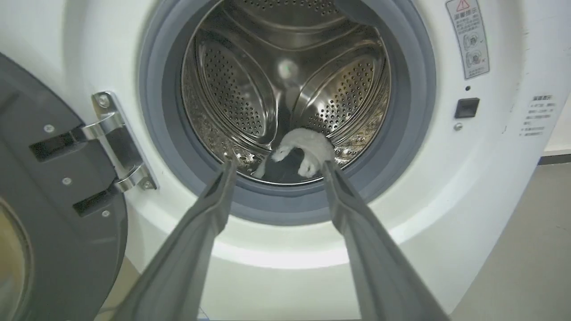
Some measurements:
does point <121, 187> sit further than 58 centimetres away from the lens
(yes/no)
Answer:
No.
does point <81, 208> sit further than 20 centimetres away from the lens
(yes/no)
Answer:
Yes.
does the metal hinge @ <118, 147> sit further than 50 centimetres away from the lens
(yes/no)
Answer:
No.
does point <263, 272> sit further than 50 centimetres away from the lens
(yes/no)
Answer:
No.
